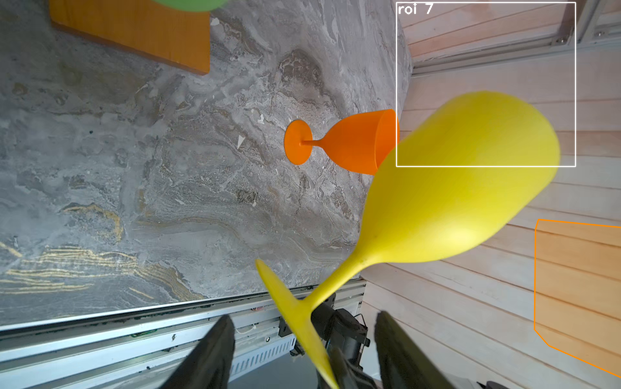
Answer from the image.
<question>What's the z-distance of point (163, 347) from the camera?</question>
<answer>about 28.3 cm</answer>
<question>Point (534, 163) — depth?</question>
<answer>about 11.8 cm</answer>
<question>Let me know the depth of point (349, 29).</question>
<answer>about 45.0 cm</answer>
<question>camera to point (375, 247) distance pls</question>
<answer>about 13.4 cm</answer>
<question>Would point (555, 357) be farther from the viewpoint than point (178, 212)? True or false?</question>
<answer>true</answer>
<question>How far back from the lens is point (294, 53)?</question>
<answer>about 35.5 cm</answer>
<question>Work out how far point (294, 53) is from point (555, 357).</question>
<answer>about 82.7 cm</answer>
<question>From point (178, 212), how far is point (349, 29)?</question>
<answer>about 46.1 cm</answer>
